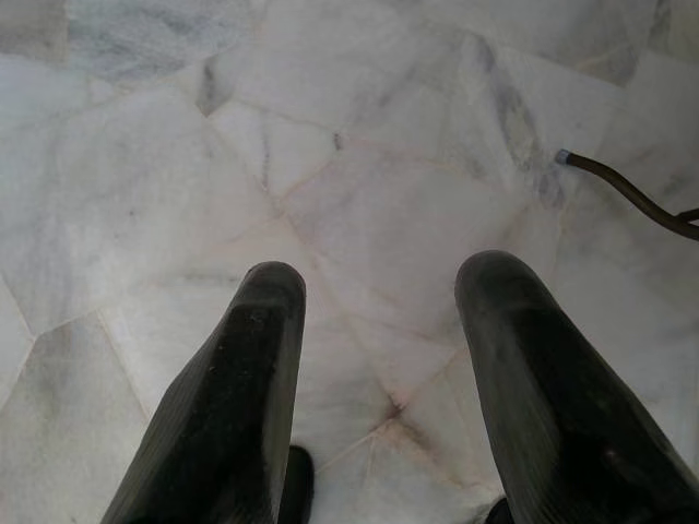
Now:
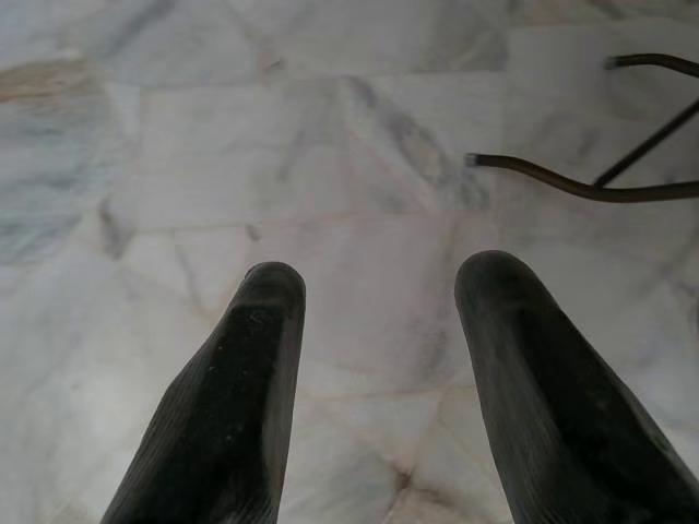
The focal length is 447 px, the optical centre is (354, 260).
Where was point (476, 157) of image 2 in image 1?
[568, 156]
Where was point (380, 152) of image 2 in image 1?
[480, 116]
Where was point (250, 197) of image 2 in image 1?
[346, 108]
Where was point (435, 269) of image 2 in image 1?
[491, 241]
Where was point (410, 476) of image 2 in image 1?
[400, 410]
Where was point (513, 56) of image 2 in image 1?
[639, 77]
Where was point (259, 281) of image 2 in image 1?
on the gripper
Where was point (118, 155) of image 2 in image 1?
[238, 21]
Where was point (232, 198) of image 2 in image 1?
[329, 102]
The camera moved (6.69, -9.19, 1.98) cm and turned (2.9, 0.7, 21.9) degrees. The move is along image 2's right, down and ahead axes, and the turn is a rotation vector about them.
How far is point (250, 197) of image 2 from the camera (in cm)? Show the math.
Same point in image 1: (346, 108)
Lens distortion: small
With the camera's turn undone = (346, 108) rotated by (-2.9, -0.7, -21.9) degrees = (290, 147)
Shift in y = 147 - 197 = -50 px
Pixels from centre = 147 - 260 = -113 px
Depth = (focal length * move down - pixels from centre * move ahead) / shift = (447 * (-9.19) - (-113) * 1.98) / (-50) = (-4107.93 - (-223.74)) / (-50) = -3884.19 / (-50) = 77.7 cm
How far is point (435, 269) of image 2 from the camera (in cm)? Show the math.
Same point in image 1: (491, 241)
Lens distortion: small
With the camera's turn undone = (491, 241) rotated by (-2.9, -0.7, -21.9) degrees = (472, 215)
Shift in y = 215 - 269 = -54 px
Pixels from centre = 215 - 260 = -45 px
Depth = (focal length * move down - pixels from centre * move ahead) / shift = (447 * (-9.19) - (-45) * 1.98) / (-54) = (-4107.93 - (-89.1)) / (-54) = -4018.83 / (-54) = 74.4 cm
